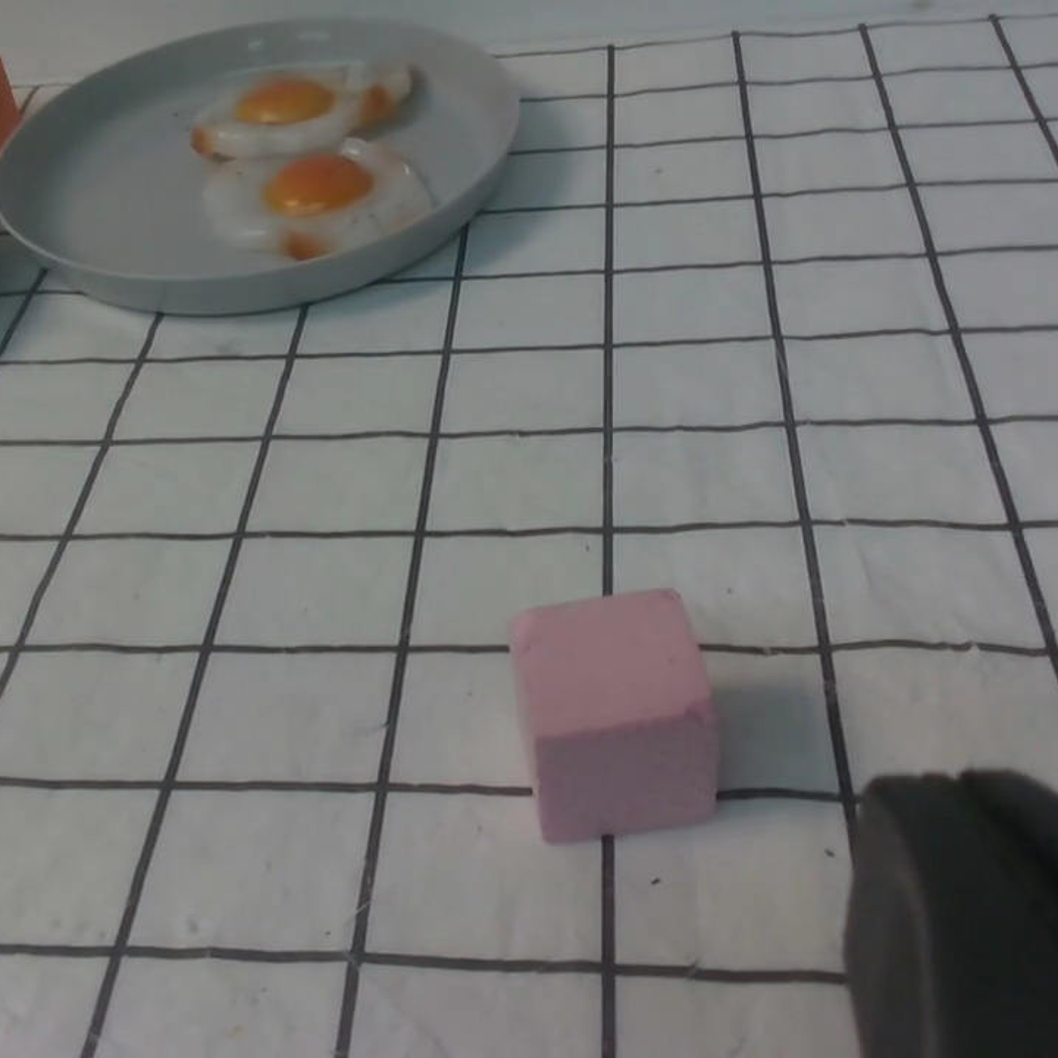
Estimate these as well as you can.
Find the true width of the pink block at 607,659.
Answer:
roughly 3.4 centimetres
